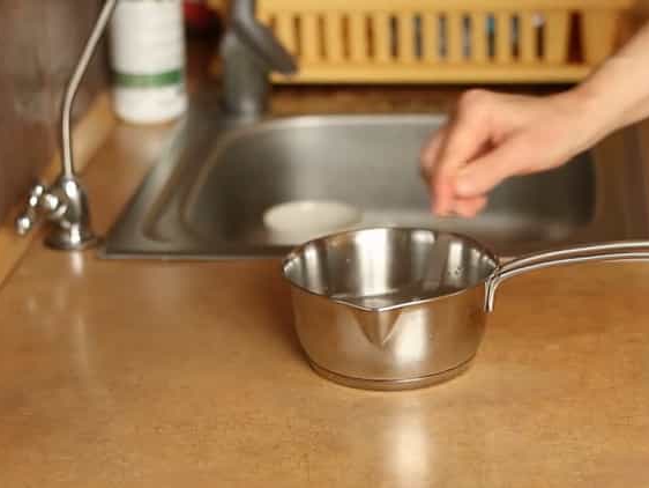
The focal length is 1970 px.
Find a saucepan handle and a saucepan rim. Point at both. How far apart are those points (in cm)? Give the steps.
Saucepan handle: pixel (598, 254), depth ≈ 141.2 cm
Saucepan rim: pixel (394, 228), depth ≈ 150.4 cm
Gap in the image plane ≈ 14.8 cm
Depth gap = 150.4 - 141.2 = 9.2 cm
Distance = √(gap in the image plane² + depth gap²) = √(14.8² + 9.2²) = 17.4 cm
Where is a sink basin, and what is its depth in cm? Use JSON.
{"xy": [359, 178], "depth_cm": 201.6}
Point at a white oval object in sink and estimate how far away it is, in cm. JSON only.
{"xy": [308, 219], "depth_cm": 189.4}
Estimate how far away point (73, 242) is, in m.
1.63
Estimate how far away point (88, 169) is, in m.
1.82
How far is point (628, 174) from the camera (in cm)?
178.6
